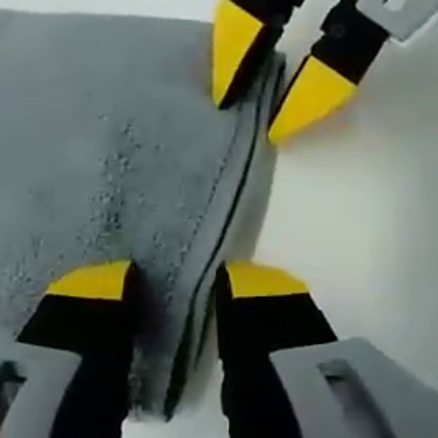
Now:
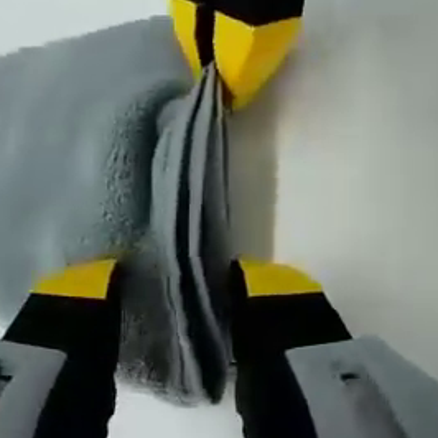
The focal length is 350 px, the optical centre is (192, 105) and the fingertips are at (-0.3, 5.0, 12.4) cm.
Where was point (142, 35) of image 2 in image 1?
[167, 34]
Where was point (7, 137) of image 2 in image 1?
out of view
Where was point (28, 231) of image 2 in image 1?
out of view
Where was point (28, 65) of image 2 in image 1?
[21, 27]
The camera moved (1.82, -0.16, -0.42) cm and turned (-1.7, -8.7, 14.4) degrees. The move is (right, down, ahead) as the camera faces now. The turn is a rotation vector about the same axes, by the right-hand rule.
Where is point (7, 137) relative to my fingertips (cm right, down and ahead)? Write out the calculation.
Same point in image 1: out of view, so can't triangulate
Estimated depth ≈ 20.0 cm
Right of the camera ≈ -11.8 cm
Down from the camera ≈ 2.1 cm
Offset = (right, down, depth) − fingertips = (-11.8, 2.1, 20.0) − (-0.3, 5.0, 12.4) = (-11.5, -2.9, 7.6) cm
Would closing now pinch that exact spot? no
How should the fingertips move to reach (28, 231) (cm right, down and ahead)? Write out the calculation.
Same point in image 1: out of view, so can't triangulate
Estimated depth ≈ 15.8 cm
Right of the camera ≈ -8.4 cm
Down from the camera ≈ 6.5 cm
Offset = (right, down, depth) − fingertips = (-8.4, 6.5, 15.8) − (-0.3, 5.0, 12.4) = (-8.1, 1.5, 3.4) cm
Would closing now pinch that exact spot? no
